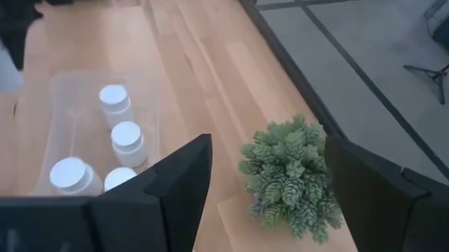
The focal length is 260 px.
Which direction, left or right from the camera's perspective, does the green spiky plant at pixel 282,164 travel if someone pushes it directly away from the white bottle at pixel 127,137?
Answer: Right.
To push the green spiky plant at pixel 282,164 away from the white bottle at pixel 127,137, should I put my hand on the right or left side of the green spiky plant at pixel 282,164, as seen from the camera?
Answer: Left.
